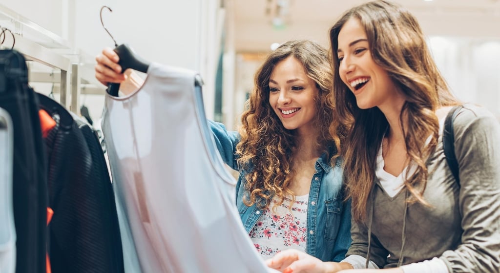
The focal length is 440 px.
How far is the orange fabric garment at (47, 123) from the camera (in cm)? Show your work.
Edge pixels: (41, 109), (45, 137)
True span ~ 5.0 cm
Apparent span = sqrt((45 - 41)**2 + (137 - 109)**2) = 28 px
Depth = focal length * true span / apparent span = 440 * 5.0 / 28 = 78.6 cm
